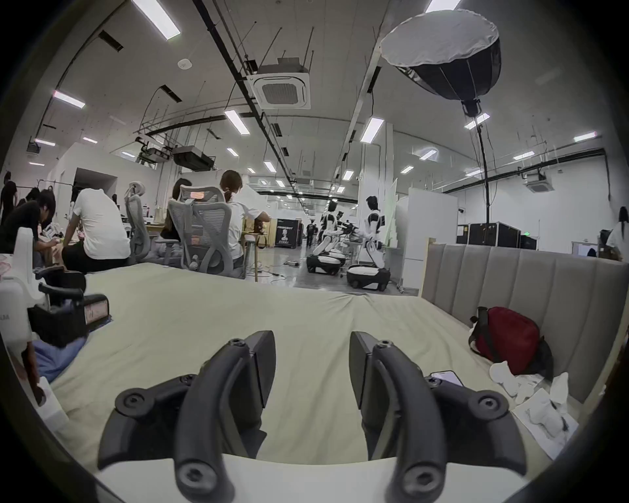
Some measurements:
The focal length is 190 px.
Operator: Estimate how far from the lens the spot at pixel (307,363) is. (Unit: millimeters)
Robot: Close to 401 millimeters.
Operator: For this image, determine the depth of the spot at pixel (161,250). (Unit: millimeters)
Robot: Roughly 1365 millimeters from the viewpoint.
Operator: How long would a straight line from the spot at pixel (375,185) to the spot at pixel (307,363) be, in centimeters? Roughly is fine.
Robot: 596 centimeters or so.
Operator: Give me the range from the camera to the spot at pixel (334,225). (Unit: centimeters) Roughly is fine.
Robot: Depth: 369 centimeters.
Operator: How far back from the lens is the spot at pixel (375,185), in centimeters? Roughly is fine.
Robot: Close to 550 centimeters.
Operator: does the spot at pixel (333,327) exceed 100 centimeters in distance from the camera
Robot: No
